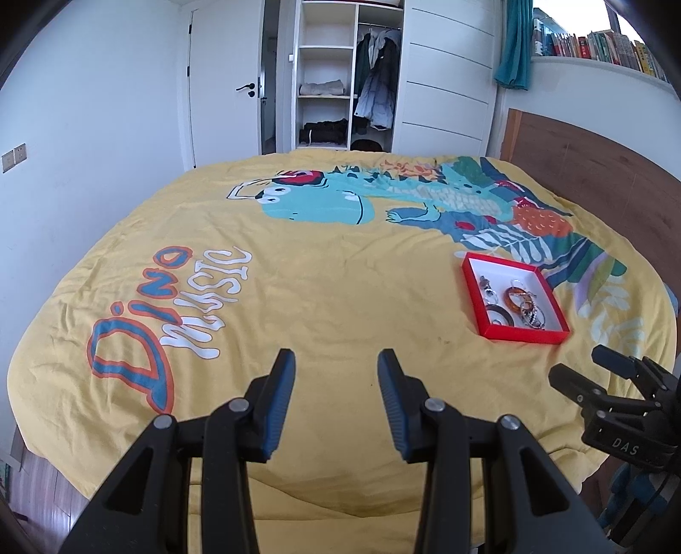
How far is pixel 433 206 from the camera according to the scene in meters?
0.764

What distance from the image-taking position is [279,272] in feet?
1.591

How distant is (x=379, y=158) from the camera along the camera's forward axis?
3.938ft

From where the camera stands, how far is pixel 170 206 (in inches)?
28.76

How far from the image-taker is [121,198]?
1.285 metres

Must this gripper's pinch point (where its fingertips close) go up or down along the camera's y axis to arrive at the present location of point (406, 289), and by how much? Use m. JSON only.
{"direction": "up", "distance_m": 0.031}

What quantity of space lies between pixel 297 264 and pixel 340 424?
320mm

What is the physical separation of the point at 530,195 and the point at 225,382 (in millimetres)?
1185

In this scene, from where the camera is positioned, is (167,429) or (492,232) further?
(492,232)

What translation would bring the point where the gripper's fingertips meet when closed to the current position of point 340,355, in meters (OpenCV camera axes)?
(0.004, 0.058, 0.218)

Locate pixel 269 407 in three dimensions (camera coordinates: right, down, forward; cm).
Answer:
(-2.2, 3.9, 7.7)

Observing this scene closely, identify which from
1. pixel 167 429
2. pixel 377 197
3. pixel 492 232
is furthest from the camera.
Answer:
pixel 377 197

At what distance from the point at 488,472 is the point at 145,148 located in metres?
2.355

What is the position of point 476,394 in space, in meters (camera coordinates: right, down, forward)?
(0.190, 0.146, 0.300)

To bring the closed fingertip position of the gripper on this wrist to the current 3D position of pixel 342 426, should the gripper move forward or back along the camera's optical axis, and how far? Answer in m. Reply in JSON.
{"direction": "forward", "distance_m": 0.138}

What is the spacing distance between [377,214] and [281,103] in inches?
62.42

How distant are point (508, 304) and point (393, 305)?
248mm

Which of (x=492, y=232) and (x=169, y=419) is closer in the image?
(x=169, y=419)

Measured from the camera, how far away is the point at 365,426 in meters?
0.270

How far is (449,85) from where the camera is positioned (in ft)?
4.041

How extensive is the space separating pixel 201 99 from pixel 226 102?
327 millimetres

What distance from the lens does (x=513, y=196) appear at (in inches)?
32.85

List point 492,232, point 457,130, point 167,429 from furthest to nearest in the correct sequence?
point 457,130 → point 492,232 → point 167,429

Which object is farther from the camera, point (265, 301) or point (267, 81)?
point (267, 81)

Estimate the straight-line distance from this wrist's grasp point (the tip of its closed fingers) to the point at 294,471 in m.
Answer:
0.188

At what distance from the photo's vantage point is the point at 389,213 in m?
0.700

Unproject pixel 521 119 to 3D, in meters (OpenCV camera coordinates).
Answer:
(1.120, -1.018, 1.039)
